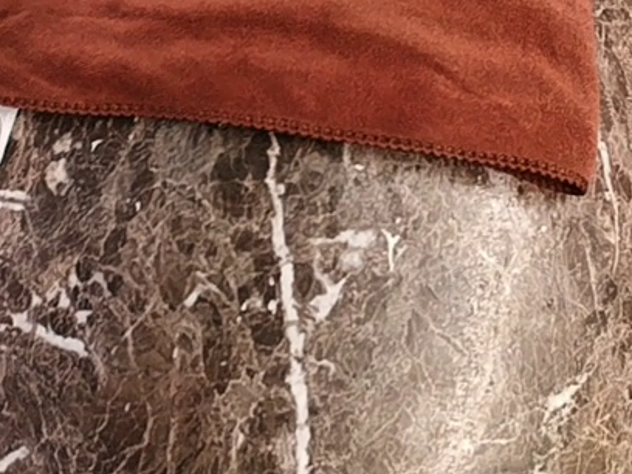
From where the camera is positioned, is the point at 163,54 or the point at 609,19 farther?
the point at 609,19

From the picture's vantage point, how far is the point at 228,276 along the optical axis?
0.716ft

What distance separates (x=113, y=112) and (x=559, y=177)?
197 millimetres

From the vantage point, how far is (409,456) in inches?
8.49

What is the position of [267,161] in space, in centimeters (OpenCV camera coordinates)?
(-2.1, -3.2, 22.7)

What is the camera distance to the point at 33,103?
0.204 meters

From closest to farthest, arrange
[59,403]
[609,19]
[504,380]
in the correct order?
[59,403]
[504,380]
[609,19]

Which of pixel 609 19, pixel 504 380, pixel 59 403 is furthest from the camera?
pixel 609 19

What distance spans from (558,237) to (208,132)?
0.170 m

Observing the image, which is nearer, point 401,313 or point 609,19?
point 401,313

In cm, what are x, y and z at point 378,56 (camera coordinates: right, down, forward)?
(2.8, -7.8, 22.2)

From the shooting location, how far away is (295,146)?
229mm

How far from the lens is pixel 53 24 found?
0.211m

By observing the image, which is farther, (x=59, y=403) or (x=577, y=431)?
(x=577, y=431)

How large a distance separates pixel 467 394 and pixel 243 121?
152 millimetres

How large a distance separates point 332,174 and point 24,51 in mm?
152

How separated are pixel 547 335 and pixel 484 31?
144 millimetres

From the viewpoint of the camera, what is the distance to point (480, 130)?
221 mm

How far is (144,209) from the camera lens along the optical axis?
0.218 metres

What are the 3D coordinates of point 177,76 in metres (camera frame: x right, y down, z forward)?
(-0.058, -0.068, 0.213)

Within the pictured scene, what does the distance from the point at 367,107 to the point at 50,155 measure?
0.143 metres

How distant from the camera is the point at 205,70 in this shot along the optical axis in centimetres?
21.4

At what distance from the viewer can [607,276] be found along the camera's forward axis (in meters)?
0.238
